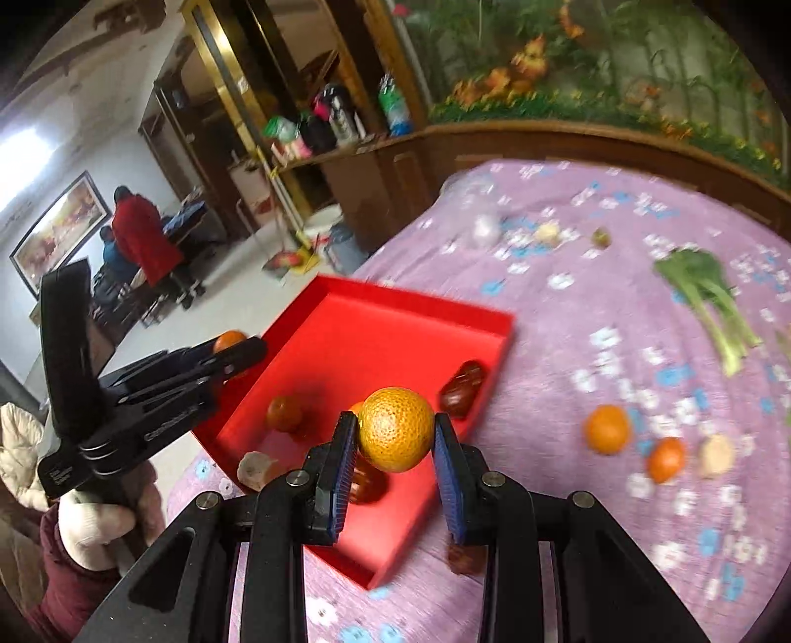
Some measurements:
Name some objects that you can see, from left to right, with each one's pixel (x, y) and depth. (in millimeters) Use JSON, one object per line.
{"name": "red tray", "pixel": [340, 342], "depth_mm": 317}
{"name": "gray trash bin", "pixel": [342, 250], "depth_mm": 1627}
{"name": "garlic bulb", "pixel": [486, 232], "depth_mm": 354}

